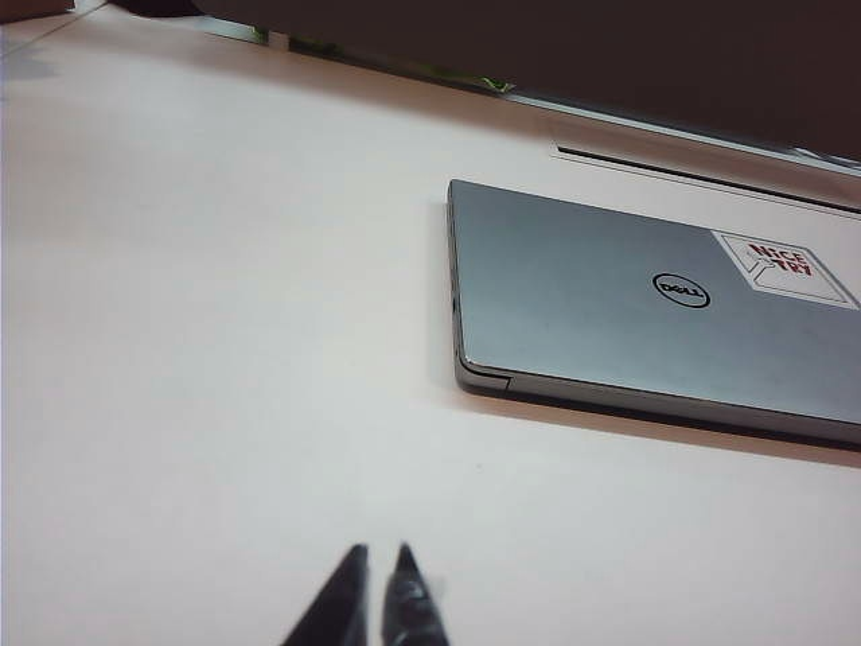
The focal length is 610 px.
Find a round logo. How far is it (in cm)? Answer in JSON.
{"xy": [677, 288], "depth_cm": 43.3}
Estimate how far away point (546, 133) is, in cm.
69.7
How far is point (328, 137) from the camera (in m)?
0.56
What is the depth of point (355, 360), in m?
0.33
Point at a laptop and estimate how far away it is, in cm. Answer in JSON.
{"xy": [589, 306], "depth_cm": 39.0}
